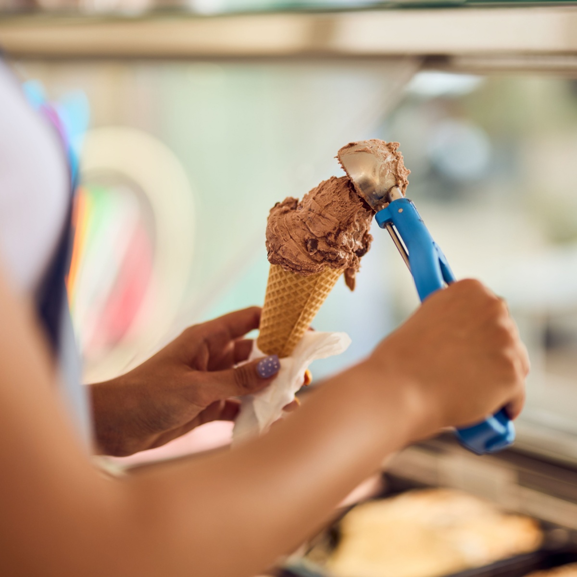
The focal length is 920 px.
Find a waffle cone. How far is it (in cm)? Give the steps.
Position in the image: (291, 307)
Endpoints: (263, 352), (327, 266)
Span in pixels = sqrt((327 - 263)**2 + (352 - 266)**2) = 107 px
Physical span ~ 7.4 cm
Distance = focal length * physical span / span in pixels = 920 * 7.4 / 107 = 63.6 cm
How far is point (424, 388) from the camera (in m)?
0.492
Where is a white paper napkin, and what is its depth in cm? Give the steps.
Position in the image: (284, 382)
Endpoints: (232, 442), (332, 332)
Span in pixels = sqrt((332 - 232)**2 + (442 - 332)**2) = 149 px
Physical span ~ 10.0 cm
Distance = focal length * physical span / span in pixels = 920 * 10.0 / 149 = 61.7 cm
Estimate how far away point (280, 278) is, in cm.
62.8
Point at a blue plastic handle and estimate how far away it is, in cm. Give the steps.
Position in the image: (429, 283)
Endpoints: (399, 198), (496, 451)
Span in pixels = sqrt((496 - 399)**2 + (451 - 198)**2) = 271 px
Physical span ~ 15.6 cm
Distance = focal length * physical span / span in pixels = 920 * 15.6 / 271 = 53.0 cm
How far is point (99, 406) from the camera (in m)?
0.656
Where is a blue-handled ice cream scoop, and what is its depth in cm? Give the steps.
Position in the image: (413, 250)
Endpoints: (365, 142), (499, 449)
Span in pixels = sqrt((499 - 365)**2 + (449 - 142)**2) = 335 px
Physical span ~ 19.8 cm
Distance = focal length * physical span / span in pixels = 920 * 19.8 / 335 = 54.4 cm
